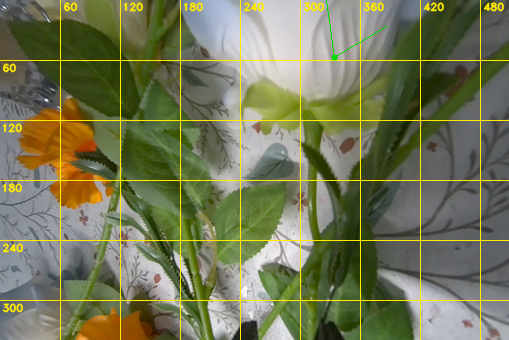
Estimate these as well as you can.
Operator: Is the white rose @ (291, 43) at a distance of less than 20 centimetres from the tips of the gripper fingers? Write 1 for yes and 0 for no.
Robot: 1
